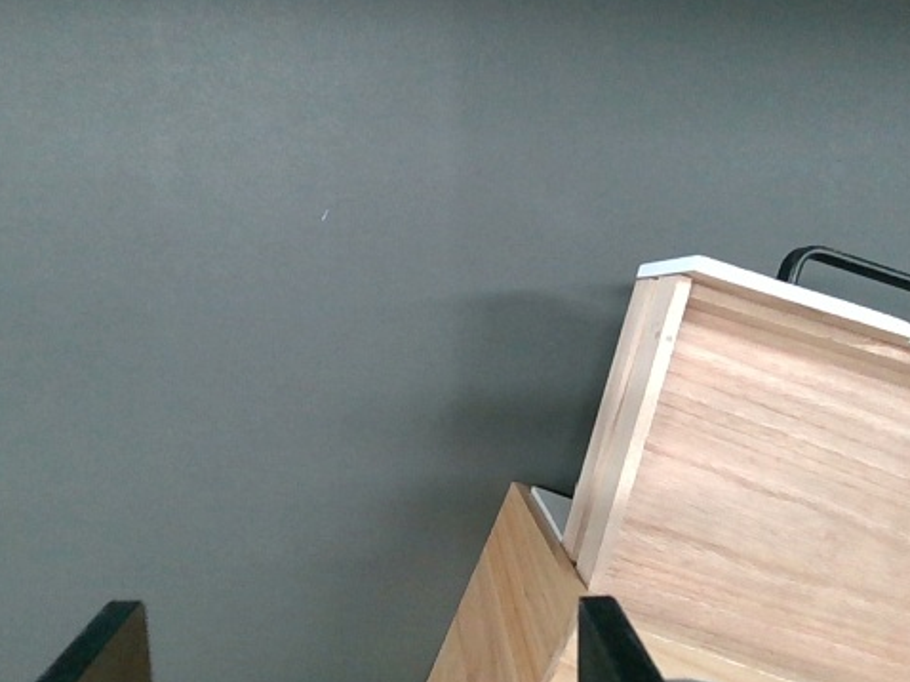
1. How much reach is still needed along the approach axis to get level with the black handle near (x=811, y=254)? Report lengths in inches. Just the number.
11.5
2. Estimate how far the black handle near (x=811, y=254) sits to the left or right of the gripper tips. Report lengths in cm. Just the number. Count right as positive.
+25.1
